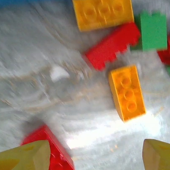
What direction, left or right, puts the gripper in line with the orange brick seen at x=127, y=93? Right.
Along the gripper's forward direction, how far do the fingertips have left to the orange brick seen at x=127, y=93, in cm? 10.9 centimeters.
